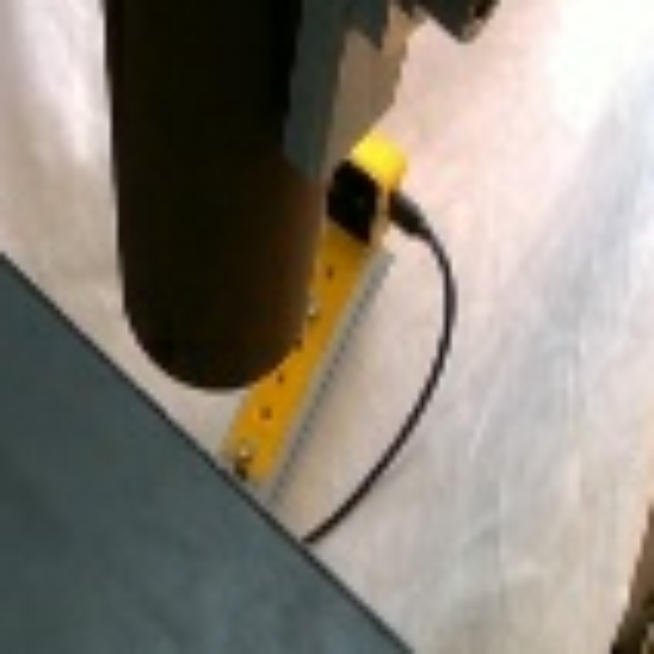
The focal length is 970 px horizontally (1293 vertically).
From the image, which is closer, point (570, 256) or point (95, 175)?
point (570, 256)

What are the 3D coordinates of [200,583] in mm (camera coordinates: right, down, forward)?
(-69, 103, 531)

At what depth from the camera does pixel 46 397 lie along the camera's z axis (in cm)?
57.7

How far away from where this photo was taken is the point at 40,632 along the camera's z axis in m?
0.50

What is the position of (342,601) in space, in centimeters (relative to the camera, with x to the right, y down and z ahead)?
(0.6, 11.0, 54.2)

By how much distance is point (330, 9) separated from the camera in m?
0.12

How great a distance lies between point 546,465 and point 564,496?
0.02m

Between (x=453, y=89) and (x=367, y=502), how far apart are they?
0.713 feet

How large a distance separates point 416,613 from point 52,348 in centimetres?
24.7

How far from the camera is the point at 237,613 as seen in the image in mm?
525

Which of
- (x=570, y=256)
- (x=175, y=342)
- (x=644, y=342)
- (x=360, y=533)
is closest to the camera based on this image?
(x=175, y=342)

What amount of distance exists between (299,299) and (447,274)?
448 millimetres

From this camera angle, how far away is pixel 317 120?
12.6 cm

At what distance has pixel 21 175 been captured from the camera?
0.73 meters

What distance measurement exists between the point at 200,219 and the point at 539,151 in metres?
0.53

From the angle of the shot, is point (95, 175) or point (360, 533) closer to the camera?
point (360, 533)

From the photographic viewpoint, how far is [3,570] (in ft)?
1.68

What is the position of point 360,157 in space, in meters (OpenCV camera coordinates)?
(0.019, -0.077, 0.589)

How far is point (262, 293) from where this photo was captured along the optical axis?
0.16m

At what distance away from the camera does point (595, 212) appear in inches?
23.02

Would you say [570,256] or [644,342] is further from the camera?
[570,256]

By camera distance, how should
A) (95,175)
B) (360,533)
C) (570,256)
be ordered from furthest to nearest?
(95,175) > (360,533) > (570,256)

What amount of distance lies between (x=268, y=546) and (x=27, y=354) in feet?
0.58
